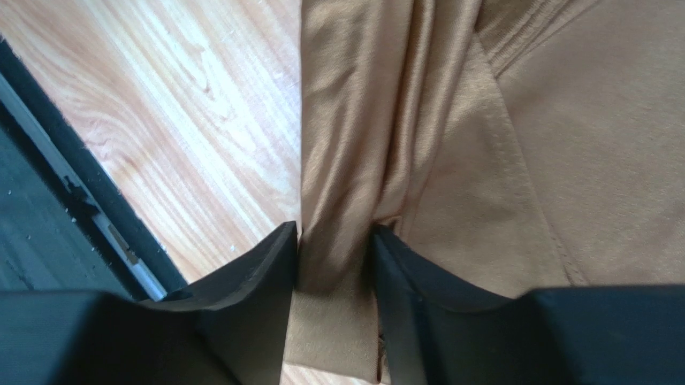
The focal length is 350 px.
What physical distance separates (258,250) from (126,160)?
0.392 ft

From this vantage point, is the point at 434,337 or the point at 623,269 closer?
the point at 434,337

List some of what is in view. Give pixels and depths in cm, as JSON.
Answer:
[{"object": "napkin", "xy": [579, 121], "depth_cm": 12.4}]

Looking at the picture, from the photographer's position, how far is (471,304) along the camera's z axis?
0.132 ft

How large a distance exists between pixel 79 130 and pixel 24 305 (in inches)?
7.63

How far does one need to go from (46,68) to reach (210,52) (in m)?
0.10

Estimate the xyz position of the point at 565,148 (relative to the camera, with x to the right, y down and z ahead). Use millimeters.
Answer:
(85, -16, 127)

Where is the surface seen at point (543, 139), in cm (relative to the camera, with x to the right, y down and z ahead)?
(7.7, -1.9, 12.9)

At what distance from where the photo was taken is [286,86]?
0.496 feet

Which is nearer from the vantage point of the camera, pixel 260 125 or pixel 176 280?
pixel 260 125

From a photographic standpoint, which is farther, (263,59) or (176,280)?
(176,280)

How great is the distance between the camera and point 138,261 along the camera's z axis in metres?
0.20

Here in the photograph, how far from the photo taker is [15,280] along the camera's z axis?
0.22m

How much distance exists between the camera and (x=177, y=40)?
0.523 ft

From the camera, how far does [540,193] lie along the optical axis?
0.13 m

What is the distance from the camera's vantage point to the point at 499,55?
0.13 m

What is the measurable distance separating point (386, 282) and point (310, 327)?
0.189 feet

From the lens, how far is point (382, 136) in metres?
0.13
